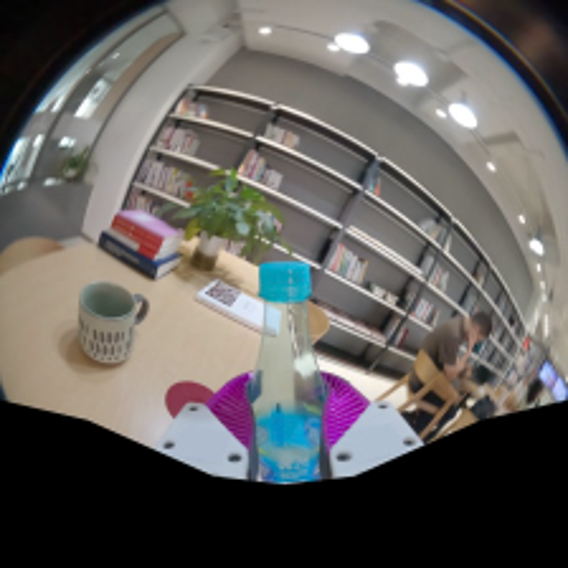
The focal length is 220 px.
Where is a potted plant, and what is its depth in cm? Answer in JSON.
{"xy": [221, 211], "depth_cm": 61.5}
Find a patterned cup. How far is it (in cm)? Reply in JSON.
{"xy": [100, 318], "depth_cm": 19.2}
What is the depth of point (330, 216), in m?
2.119
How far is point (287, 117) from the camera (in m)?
1.779
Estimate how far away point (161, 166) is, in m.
1.780
